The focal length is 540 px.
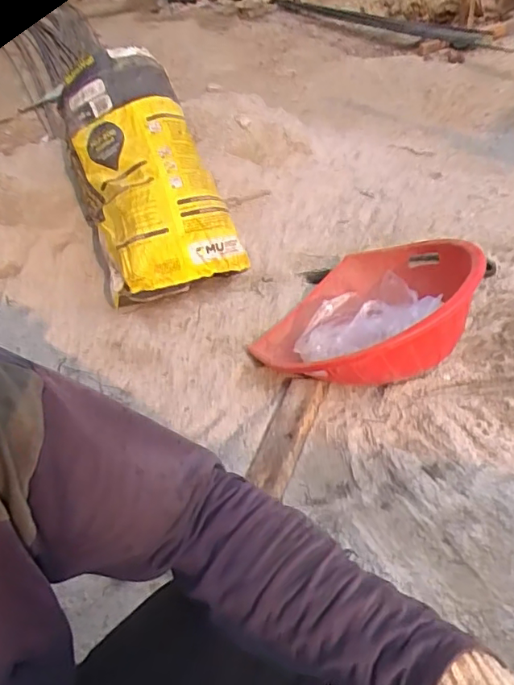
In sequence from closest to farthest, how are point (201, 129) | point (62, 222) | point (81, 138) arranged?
1. point (81, 138)
2. point (62, 222)
3. point (201, 129)

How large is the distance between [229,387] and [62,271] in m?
0.80

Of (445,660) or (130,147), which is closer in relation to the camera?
(445,660)

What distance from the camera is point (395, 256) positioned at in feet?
4.18

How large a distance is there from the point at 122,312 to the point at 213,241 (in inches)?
12.53

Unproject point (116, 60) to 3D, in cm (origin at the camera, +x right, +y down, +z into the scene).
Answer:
(-40.6, -81.3, 156.6)

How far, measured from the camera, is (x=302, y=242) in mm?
1562

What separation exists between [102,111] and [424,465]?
1240 millimetres

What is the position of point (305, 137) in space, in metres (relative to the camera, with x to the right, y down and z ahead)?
(0.169, -0.710, 1.877)

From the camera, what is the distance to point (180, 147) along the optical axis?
1420 millimetres

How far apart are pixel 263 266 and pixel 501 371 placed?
73.0cm

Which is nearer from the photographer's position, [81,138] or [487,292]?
[487,292]

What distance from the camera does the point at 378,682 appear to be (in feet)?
0.97

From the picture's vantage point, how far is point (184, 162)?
1394mm

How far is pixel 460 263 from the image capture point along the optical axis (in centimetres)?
111.4

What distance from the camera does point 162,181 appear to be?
1.36m

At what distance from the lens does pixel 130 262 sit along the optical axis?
1342mm

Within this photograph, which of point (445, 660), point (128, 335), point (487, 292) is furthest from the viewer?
point (128, 335)

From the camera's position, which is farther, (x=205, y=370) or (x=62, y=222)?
(x=62, y=222)

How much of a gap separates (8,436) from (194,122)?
71.77 inches

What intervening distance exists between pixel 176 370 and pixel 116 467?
85.6 centimetres

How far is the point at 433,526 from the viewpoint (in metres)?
0.81

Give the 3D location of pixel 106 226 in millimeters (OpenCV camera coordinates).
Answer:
(-398, -306, 1434)
